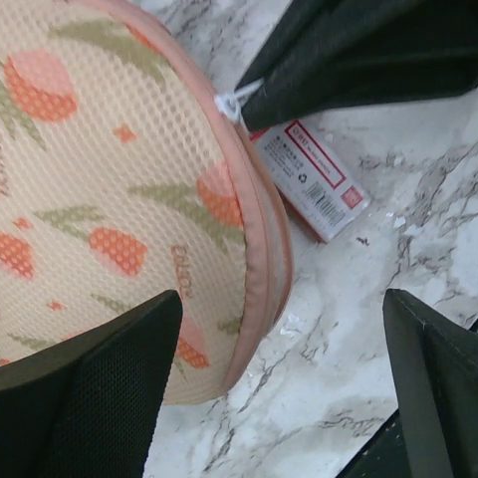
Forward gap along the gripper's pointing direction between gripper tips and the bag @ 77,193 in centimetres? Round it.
3
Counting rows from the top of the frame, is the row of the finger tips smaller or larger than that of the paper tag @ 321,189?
larger
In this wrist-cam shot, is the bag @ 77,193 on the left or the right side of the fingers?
left
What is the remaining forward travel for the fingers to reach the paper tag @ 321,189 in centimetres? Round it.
10
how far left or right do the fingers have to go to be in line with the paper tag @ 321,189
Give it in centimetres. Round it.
2 right
